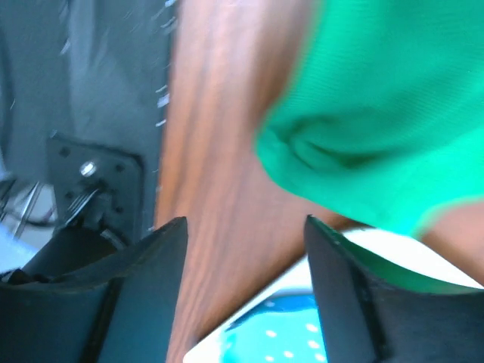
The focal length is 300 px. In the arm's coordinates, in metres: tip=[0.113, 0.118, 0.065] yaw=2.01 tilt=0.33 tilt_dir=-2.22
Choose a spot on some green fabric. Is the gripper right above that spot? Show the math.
Green fabric: at (372, 135)
Where the gripper would land: (260, 160)
Offset right in the image ≈ 0.066 m
Offset up in the image ≈ 0.025 m
Image right, in the arm's axes = (cos(yaw), sin(yaw)) = (cos(2.01), sin(2.01)) = (-0.425, 0.905)
Image up, in the arm's axes = (-sin(yaw), cos(yaw)) = (-0.905, -0.425)
Move = offset right · image right + offset up · image up = 0.066 · (-0.425, 0.905) + 0.025 · (-0.905, -0.425) = (-0.051, 0.049) m
Goal = tip + move = (0.113, 0.118) + (-0.051, 0.049) = (0.062, 0.167) m
Length of the move = √((-0.051)² + 0.049²) = 0.071 m
Lined up (within 0.02 m)? 0.071 ≥ 0.02, so no
